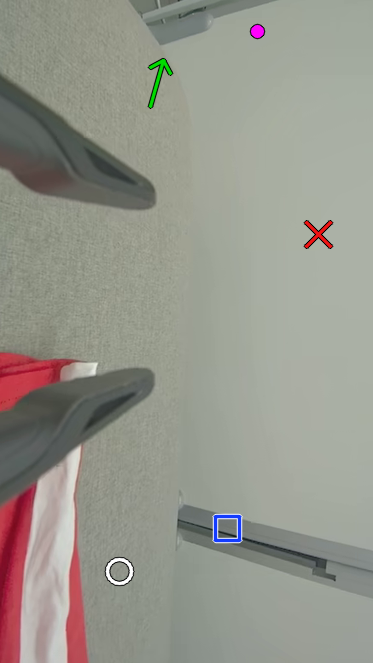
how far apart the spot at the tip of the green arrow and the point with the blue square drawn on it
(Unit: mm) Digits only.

728

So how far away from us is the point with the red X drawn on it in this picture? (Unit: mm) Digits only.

720

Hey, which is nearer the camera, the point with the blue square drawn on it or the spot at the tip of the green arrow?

spot at the tip of the green arrow

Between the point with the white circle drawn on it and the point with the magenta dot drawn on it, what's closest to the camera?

point with the white circle drawn on it

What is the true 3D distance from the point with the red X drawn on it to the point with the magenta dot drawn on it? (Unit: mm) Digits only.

452

